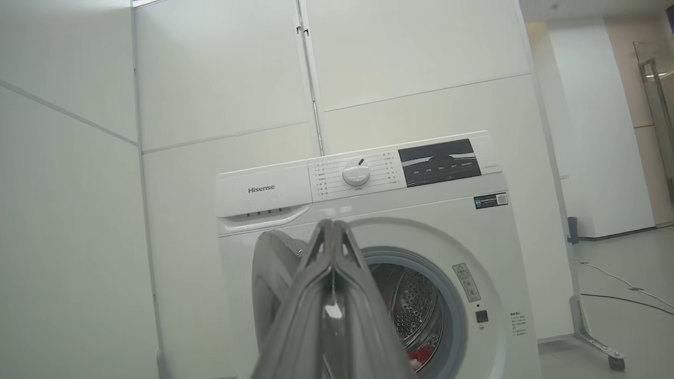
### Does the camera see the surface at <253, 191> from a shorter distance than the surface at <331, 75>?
Yes.

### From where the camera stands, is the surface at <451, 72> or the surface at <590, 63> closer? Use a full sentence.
In the comparison between the surface at <451, 72> and the surface at <590, 63>, the closer to the camera is the surface at <451, 72>.

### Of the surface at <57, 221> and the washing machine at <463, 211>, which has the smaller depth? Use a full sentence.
In this photo, of the surface at <57, 221> and the washing machine at <463, 211>, the one closer to the camera is the washing machine at <463, 211>.

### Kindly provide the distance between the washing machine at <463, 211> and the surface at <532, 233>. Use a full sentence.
Between the washing machine at <463, 211> and the surface at <532, 233>, the distance is 74.8 cm.

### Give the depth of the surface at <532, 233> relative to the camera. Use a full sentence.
The camera sees the surface at <532, 233> at a depth of 98.6 cm.

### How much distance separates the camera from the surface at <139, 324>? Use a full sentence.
From the viewpoint of this photo, the surface at <139, 324> is 92.3 cm away.

